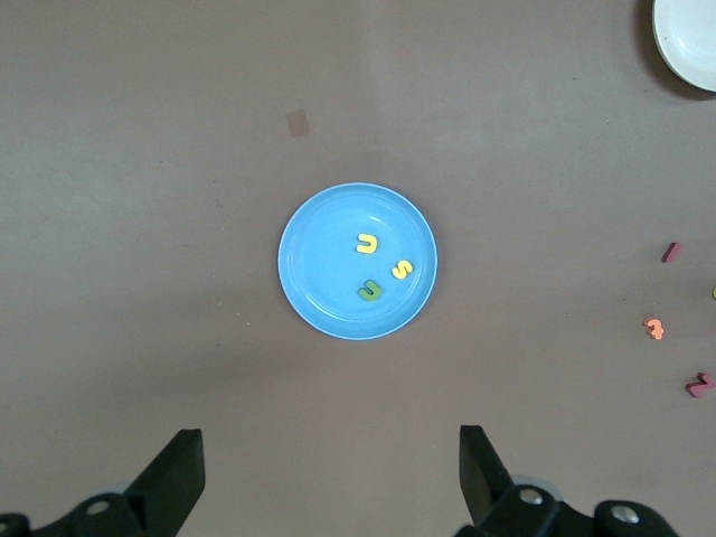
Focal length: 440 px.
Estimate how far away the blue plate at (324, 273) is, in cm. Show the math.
Real size ≈ 19.9 cm
Edges: (302, 205), (413, 317)
Size in pixels = √((413 − 302)² + (317 − 205)²) = 158 px
Distance from the camera = focal length × real size ÷ size in pixels = 440 × 19.9 ÷ 158 = 55.4 cm
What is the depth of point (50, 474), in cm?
60.6
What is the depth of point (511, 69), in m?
0.529
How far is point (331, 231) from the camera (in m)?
0.550
